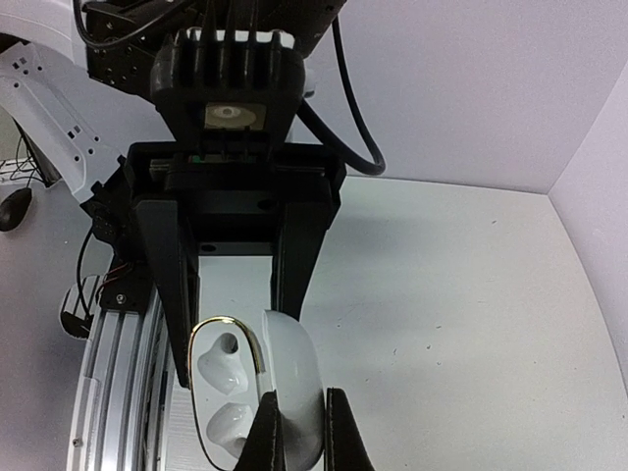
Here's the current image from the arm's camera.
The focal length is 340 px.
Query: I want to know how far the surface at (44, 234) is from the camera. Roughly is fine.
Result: ~46 cm
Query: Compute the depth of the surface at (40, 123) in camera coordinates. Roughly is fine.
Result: ~27 cm
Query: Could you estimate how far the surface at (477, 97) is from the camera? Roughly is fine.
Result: ~46 cm
